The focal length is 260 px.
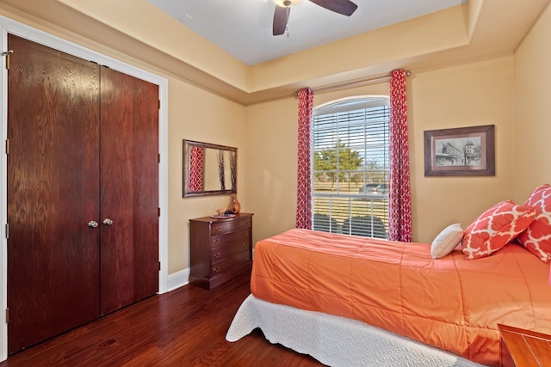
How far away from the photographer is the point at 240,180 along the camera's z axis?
15.0ft

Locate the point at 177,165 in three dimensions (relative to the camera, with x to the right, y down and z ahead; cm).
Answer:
(-130, -24, 347)

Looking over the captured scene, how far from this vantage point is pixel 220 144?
412 cm

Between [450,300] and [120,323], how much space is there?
9.23 feet

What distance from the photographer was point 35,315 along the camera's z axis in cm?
218

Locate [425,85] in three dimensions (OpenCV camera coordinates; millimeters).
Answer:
(1851, -1209, 3207)

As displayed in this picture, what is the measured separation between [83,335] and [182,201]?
1691mm

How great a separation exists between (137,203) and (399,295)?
275 cm

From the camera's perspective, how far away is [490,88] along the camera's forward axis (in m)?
2.89

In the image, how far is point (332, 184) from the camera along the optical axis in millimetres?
3928

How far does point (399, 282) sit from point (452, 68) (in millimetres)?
2711

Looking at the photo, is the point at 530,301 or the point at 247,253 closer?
the point at 530,301

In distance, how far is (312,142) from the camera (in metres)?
3.99

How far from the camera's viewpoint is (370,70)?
3.26 metres

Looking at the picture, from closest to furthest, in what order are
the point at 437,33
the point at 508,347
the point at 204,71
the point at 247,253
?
the point at 508,347 → the point at 437,33 → the point at 204,71 → the point at 247,253

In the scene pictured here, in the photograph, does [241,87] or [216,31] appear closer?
[216,31]

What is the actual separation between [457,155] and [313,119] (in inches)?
77.3

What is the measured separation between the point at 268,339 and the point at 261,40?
337cm

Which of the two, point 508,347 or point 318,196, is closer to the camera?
point 508,347

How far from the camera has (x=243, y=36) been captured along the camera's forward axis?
10.6 ft

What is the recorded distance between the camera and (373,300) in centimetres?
179

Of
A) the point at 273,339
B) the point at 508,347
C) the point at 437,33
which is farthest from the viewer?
the point at 437,33

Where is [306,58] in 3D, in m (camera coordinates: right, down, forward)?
(0.42, -1.72, 3.58)
